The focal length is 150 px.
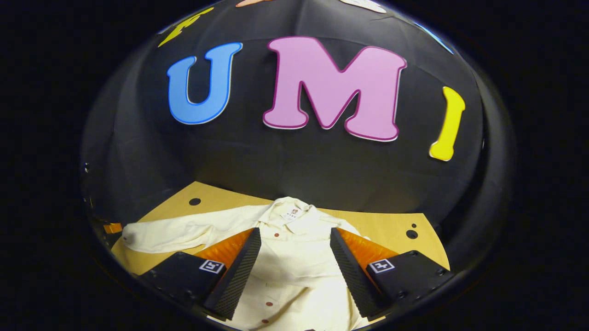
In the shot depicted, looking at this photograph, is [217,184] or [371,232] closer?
[371,232]

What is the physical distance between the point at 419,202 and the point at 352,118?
52.2cm

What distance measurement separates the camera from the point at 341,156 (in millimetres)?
408

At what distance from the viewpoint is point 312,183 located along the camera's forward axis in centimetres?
48.0

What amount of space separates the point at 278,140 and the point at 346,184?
268 mm

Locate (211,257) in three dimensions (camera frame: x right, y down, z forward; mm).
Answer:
(-62, 74, 77)

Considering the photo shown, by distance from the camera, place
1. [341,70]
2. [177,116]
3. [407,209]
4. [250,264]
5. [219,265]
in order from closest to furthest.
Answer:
[219,265] → [250,264] → [341,70] → [177,116] → [407,209]

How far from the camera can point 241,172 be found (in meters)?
0.504

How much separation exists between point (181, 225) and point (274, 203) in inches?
13.59

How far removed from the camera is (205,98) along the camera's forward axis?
0.317m

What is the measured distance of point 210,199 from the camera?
520 millimetres

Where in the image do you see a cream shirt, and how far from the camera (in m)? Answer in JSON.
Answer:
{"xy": [294, 271], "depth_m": 0.252}

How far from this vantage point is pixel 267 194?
545 mm

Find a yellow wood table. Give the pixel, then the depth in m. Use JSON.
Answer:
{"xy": [382, 227], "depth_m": 0.430}

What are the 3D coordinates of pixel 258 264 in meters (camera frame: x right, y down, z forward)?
(-0.085, 0.249, 0.264)

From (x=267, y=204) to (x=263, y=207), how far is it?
24 millimetres

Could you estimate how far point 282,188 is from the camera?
20.24 inches

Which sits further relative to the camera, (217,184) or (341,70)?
(217,184)

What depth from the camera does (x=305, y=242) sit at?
0.348 metres
